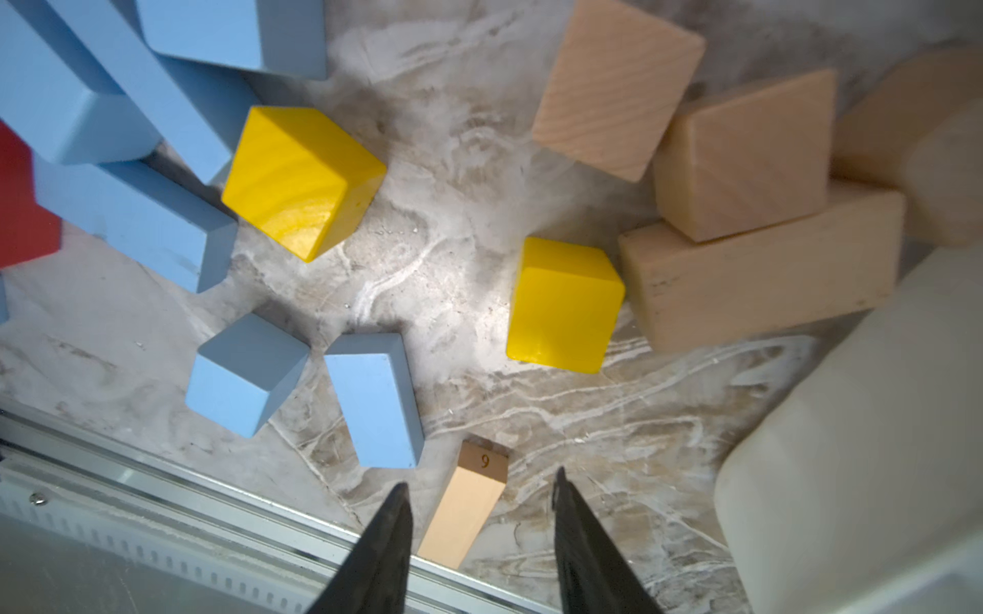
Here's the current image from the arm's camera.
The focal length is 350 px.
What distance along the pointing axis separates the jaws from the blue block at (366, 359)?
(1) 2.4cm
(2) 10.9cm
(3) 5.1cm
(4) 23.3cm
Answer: (3)
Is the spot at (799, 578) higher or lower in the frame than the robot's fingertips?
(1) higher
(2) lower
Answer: (2)
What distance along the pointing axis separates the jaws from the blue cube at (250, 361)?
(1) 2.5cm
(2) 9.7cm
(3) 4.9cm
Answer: (3)
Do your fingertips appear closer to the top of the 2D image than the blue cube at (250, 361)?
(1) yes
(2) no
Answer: (2)
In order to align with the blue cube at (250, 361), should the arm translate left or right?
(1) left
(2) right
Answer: (1)
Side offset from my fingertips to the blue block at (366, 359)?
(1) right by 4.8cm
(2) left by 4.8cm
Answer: (2)
